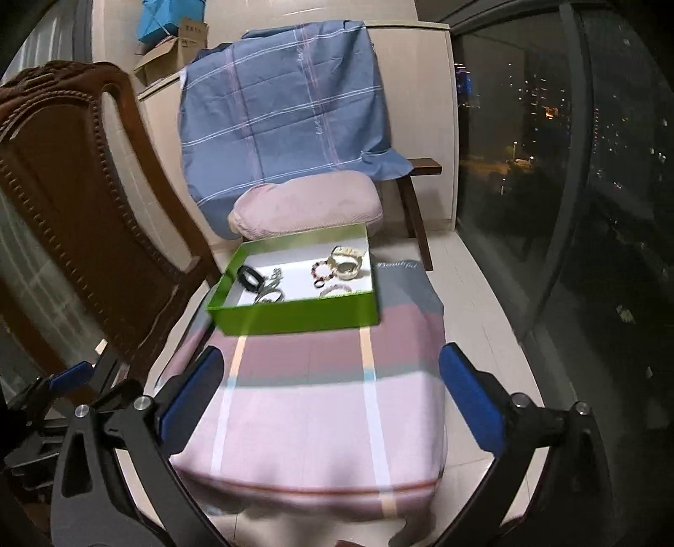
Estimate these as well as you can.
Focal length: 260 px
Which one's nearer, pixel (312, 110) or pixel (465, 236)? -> pixel (312, 110)
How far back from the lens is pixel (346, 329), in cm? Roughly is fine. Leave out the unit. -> 40
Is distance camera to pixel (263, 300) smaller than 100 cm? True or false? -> true
